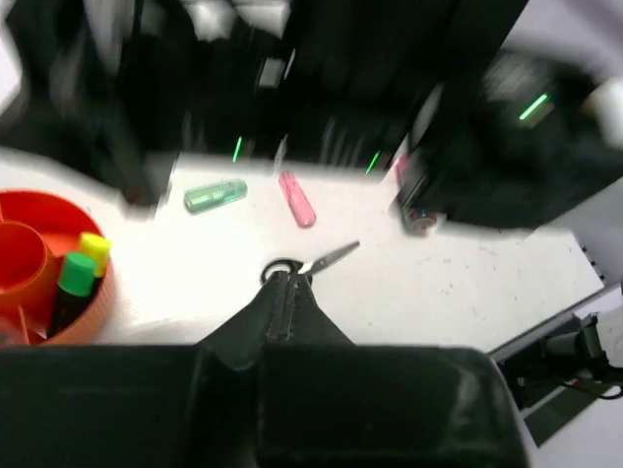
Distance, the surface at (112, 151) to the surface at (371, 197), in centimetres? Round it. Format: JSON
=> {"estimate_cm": 49}
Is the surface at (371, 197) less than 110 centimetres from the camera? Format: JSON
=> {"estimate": true}
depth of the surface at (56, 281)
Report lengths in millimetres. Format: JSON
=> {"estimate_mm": 325}
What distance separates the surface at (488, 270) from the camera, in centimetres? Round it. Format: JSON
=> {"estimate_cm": 62}
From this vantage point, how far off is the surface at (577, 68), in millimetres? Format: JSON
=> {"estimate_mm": 169}
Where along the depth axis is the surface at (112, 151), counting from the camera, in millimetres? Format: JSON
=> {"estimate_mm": 145}
